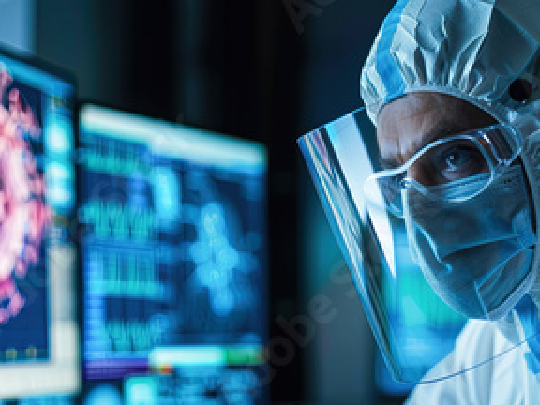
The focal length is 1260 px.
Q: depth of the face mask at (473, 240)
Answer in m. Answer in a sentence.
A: In this image, the depth of the face mask at (473, 240) is roughly 1.041 meters.
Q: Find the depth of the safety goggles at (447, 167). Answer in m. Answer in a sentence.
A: The safety goggles at (447, 167) has a depth from the camera of 1.042 meters.
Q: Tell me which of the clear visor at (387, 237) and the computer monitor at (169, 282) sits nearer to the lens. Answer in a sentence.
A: Checking the clear visor at (387, 237) against the computer monitor at (169, 282), the one with less depth is the clear visor.
